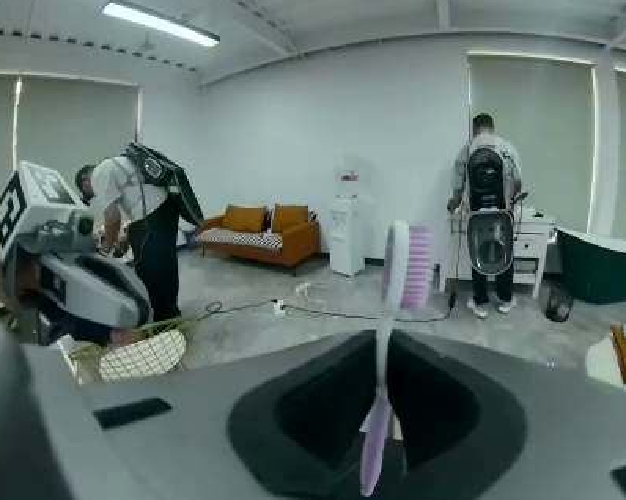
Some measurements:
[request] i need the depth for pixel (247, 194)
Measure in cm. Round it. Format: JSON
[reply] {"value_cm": 347}
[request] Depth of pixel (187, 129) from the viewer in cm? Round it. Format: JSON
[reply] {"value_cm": 346}
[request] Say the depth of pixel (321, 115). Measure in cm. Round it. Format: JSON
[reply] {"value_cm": 258}
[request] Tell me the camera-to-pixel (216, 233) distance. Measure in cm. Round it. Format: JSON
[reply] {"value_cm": 330}
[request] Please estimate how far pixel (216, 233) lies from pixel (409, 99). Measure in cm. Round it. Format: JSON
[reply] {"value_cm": 295}
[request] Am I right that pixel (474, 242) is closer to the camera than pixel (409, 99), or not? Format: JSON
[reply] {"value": true}
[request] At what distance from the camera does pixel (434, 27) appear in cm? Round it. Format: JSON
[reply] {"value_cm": 151}
